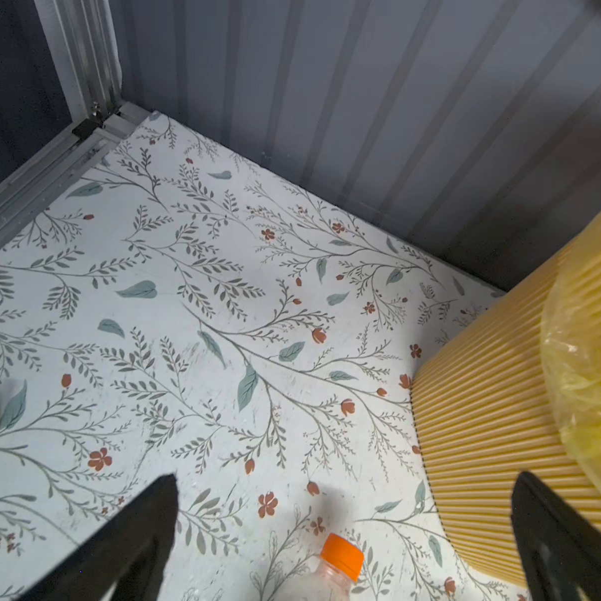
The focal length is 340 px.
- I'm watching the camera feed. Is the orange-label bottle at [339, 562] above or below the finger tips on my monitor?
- In the image, the orange-label bottle at [339, 562] is below the finger tips.
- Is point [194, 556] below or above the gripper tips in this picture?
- In the picture, point [194, 556] is below the gripper tips.
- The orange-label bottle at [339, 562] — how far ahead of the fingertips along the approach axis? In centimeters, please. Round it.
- Estimated 7 centimeters.
